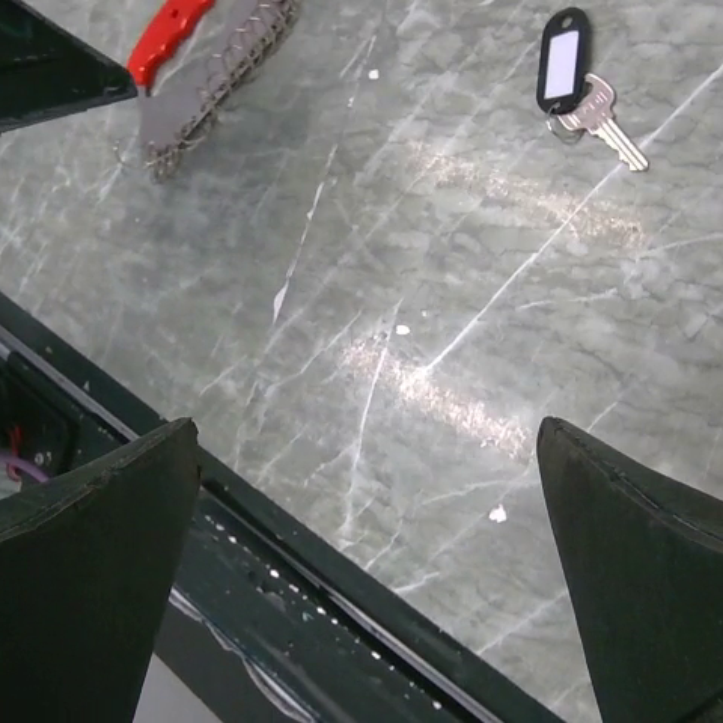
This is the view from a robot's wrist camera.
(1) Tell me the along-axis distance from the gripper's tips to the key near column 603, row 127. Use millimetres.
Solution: 170mm
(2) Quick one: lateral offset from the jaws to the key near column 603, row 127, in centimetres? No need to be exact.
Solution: 10cm right
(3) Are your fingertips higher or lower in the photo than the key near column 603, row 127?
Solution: lower
